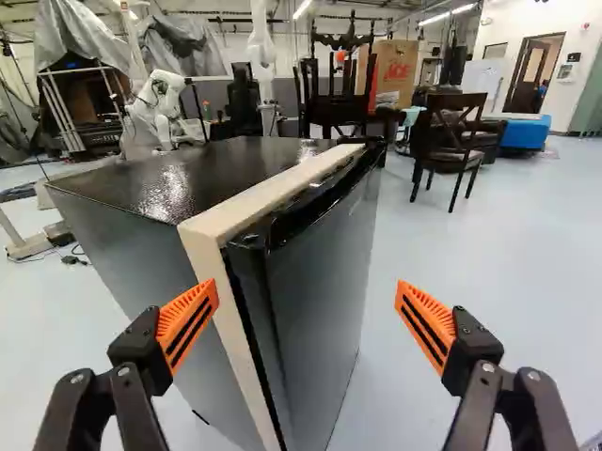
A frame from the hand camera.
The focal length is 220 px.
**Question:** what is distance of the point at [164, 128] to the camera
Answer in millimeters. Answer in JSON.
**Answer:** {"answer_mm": 2081}

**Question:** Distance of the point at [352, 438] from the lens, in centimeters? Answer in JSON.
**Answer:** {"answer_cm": 68.7}

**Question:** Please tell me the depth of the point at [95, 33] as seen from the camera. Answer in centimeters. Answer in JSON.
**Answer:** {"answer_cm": 295.6}

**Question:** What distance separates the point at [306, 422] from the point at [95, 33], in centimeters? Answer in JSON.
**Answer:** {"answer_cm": 502.4}

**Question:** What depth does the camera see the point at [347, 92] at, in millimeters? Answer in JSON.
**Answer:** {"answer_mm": 2232}

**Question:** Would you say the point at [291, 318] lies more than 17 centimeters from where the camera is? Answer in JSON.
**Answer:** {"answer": true}

